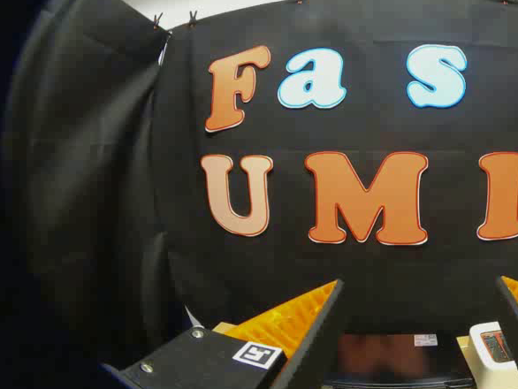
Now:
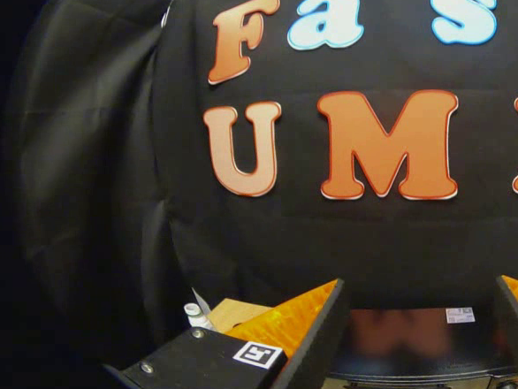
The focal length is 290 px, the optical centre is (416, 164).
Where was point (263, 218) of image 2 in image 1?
[256, 255]
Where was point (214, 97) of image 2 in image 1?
[211, 144]
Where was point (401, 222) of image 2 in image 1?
[380, 262]
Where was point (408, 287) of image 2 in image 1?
[386, 319]
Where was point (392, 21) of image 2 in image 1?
[372, 84]
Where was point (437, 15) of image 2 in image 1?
[412, 79]
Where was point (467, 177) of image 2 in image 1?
[435, 226]
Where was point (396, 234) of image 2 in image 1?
[374, 274]
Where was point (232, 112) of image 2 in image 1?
[227, 161]
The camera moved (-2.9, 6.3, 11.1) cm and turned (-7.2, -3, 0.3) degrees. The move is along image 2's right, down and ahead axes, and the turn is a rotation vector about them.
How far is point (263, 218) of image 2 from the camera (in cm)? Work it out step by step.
In image 1: (256, 255)
Lens distortion: too large to triangulate
Estimated depth ≈ 75.4 cm
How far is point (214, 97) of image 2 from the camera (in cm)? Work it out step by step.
In image 1: (211, 144)
Lens distortion: too large to triangulate
Estimated depth ≈ 73.7 cm
